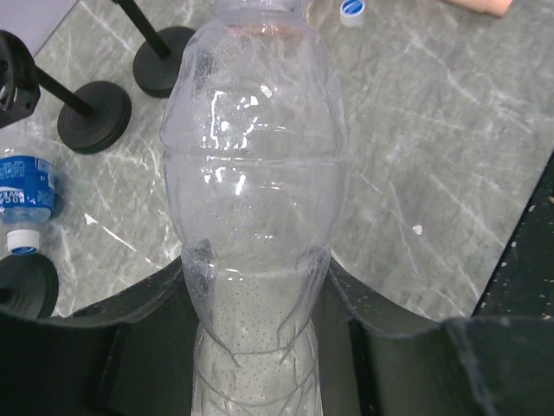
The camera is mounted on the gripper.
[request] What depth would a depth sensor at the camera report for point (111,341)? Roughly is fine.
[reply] 56 mm.
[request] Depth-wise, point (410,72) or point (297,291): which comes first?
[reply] Point (297,291).
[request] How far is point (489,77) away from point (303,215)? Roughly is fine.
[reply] 377 mm.
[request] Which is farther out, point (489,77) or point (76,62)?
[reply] Point (76,62).
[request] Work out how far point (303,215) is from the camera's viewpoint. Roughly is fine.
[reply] 82 mm.
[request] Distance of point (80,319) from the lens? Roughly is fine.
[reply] 67 mm.
